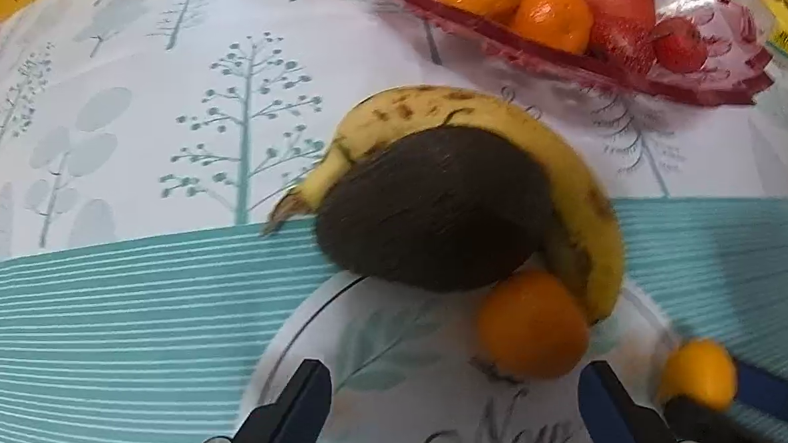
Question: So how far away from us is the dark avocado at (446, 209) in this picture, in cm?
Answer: It's roughly 12.1 cm from the lens.

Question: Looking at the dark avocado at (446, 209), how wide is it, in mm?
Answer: Best guess: 72 mm.

